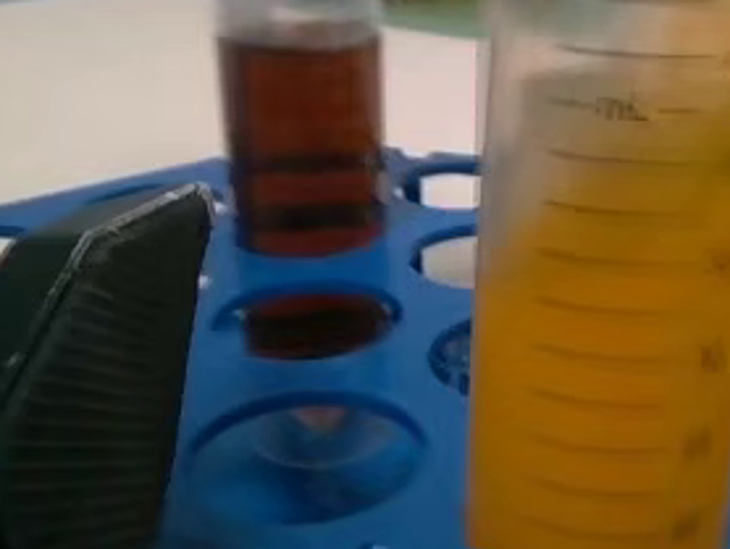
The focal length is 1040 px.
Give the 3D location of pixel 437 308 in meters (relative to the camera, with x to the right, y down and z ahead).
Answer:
(0.012, 0.005, 0.163)

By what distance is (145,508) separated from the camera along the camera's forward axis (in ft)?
0.268

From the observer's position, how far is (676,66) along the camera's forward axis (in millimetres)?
81

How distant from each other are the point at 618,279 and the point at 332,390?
5.9 cm

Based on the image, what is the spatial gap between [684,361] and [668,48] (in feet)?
0.094

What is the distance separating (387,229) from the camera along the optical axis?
195 mm

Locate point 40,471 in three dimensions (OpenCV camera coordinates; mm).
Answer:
(-20, 12, 68)

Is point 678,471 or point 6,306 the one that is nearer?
point 6,306

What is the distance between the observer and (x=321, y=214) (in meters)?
0.181

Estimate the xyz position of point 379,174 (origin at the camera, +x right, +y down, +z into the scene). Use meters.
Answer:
(0.003, -0.019, 0.190)

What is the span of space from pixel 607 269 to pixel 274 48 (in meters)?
0.097

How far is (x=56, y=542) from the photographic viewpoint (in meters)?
0.069

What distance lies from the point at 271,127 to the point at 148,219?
0.089 meters

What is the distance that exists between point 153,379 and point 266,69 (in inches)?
3.83

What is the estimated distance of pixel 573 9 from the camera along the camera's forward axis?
83 millimetres

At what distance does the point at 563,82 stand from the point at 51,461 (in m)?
0.049

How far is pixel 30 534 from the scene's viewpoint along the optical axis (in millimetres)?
67

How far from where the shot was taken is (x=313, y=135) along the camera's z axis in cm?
17.6

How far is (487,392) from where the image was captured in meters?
0.103
